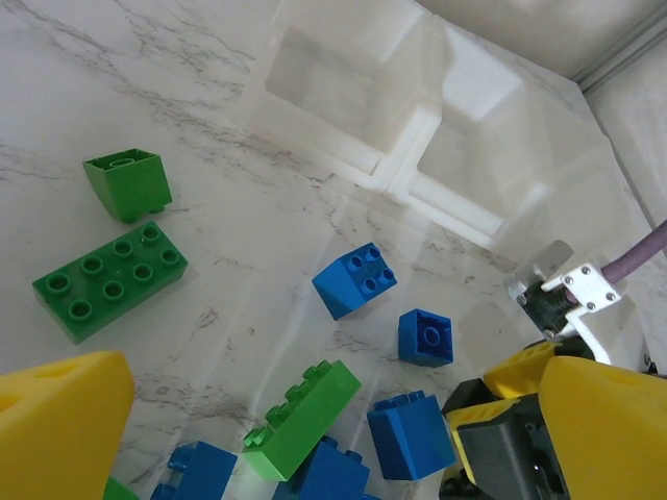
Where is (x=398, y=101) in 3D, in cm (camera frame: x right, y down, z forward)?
(5.2, -11.5, 31.8)

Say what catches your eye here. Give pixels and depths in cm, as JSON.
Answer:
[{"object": "green lego", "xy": [301, 416], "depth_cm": 20.3}, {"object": "containers", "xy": [417, 134], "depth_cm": 29.4}]

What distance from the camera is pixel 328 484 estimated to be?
0.639 feet

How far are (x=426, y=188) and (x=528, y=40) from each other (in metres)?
0.500

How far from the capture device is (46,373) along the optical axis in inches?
3.17

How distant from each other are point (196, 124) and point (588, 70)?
0.739 metres

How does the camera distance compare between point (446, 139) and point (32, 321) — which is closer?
point (32, 321)

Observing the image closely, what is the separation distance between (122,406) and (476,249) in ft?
1.110

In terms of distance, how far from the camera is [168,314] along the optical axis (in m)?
0.224

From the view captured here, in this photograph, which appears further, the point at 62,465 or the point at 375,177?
the point at 375,177

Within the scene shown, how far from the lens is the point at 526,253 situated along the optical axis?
348 millimetres

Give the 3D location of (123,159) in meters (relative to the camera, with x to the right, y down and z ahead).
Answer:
(-0.118, -0.050, 0.230)

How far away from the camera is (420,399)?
0.241 m

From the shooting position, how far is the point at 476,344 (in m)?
0.325

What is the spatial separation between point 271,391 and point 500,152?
11.85 inches

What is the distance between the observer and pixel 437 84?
310 mm

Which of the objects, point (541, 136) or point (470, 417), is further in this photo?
point (541, 136)

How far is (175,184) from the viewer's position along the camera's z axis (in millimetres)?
259
